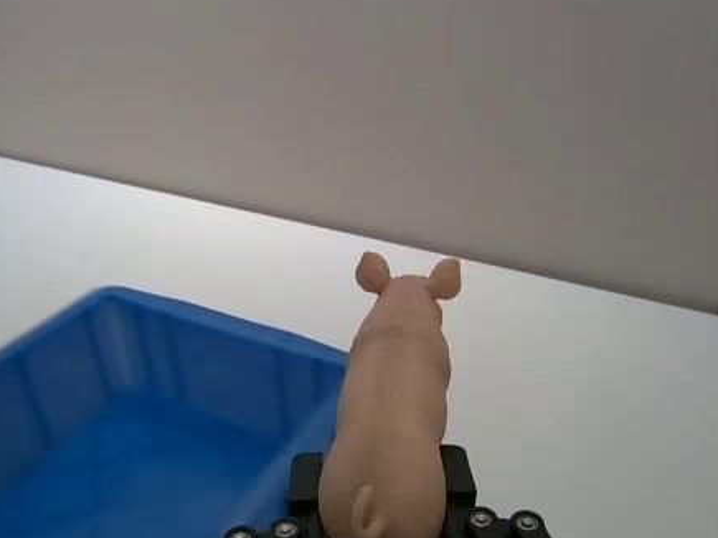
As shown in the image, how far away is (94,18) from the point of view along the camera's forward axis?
63.4 centimetres

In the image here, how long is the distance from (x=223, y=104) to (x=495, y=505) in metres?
0.44

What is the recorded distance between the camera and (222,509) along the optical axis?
1.070 ft

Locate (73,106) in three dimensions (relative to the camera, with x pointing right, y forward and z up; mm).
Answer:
(-305, 702, 173)

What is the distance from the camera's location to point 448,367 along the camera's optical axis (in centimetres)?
16.8

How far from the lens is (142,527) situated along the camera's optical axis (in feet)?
1.04

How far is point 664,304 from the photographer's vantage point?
0.49 m

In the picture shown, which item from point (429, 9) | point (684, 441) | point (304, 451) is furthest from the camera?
point (429, 9)

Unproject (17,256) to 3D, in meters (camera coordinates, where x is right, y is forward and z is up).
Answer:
(-0.302, 0.575, 0.011)

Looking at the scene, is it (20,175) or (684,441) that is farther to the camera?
(20,175)

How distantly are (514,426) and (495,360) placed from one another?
0.06m

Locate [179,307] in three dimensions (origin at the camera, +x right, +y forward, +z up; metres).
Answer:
(-0.101, 0.367, -0.022)

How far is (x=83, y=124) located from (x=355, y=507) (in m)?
0.68

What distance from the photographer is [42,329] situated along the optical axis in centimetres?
34.5

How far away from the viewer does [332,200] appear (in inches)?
23.85

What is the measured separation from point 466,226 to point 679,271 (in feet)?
0.55

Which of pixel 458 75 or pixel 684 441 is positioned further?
pixel 458 75

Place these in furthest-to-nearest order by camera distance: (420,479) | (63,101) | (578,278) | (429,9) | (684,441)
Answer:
(63,101)
(578,278)
(429,9)
(684,441)
(420,479)

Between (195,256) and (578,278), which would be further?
(195,256)

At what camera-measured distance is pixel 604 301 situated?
1.633 feet

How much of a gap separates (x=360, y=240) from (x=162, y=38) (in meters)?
0.26

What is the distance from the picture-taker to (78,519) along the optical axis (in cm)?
31.9

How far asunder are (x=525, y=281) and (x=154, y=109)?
0.40 metres
